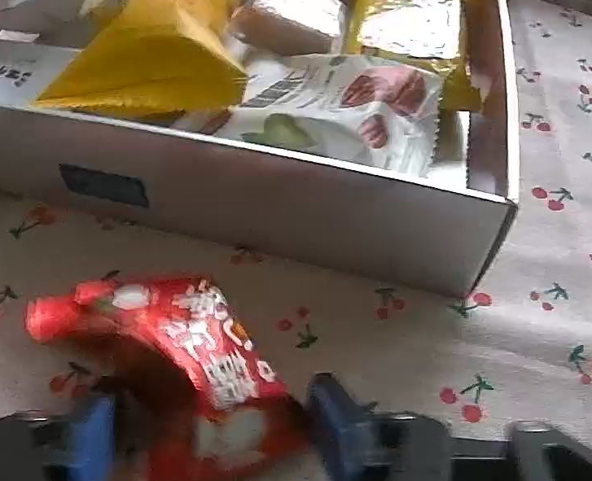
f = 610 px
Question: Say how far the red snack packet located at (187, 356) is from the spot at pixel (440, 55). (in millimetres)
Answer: 171 mm

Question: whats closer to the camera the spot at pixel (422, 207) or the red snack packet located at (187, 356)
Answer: the red snack packet located at (187, 356)

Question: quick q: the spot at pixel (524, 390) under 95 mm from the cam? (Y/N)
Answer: N

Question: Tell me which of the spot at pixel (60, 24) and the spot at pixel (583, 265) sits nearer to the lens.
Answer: the spot at pixel (583, 265)

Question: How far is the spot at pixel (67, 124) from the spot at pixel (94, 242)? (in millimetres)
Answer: 44 mm

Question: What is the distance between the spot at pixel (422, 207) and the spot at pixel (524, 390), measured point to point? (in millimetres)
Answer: 64 mm

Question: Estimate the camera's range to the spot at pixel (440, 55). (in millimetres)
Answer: 236 mm

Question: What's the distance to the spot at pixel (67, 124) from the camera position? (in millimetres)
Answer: 172 mm

